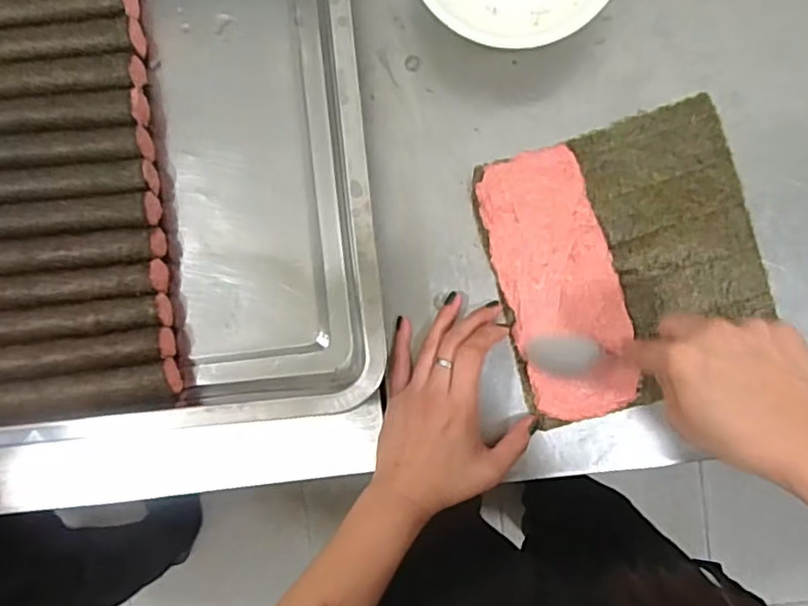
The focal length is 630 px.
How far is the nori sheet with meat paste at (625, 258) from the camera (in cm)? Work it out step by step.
Opposite edges: (563, 143), (651, 399)
True size ≈ 19.5 cm
Size in the image = √((651 - 563)² + (399 - 143)²) = 271 px
Depth = focal length × true size / size in the image = 630 × 19.5 / 271 = 45.3 cm
